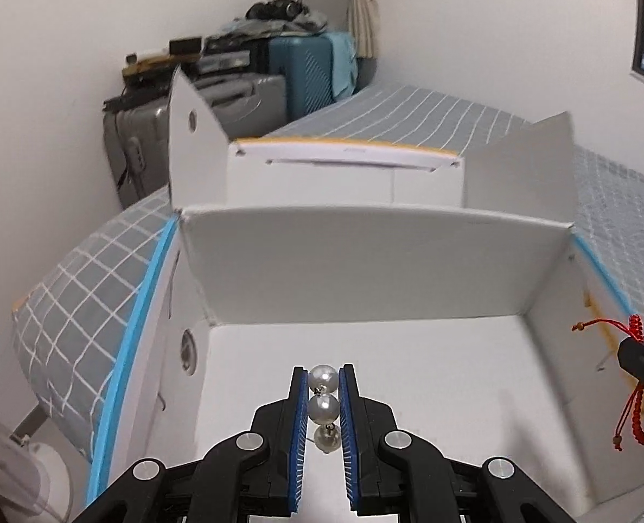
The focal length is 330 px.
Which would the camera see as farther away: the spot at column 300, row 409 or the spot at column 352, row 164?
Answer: the spot at column 352, row 164
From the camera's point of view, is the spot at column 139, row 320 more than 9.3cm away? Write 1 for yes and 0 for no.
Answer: 1
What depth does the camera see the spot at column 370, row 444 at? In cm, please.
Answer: 7.1cm
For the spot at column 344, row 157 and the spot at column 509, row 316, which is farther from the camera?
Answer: the spot at column 344, row 157
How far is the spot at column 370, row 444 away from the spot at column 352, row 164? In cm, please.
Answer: 41.8cm
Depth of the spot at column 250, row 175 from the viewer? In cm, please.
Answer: 43.6cm
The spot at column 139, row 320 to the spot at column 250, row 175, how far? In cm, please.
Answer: 32.4cm
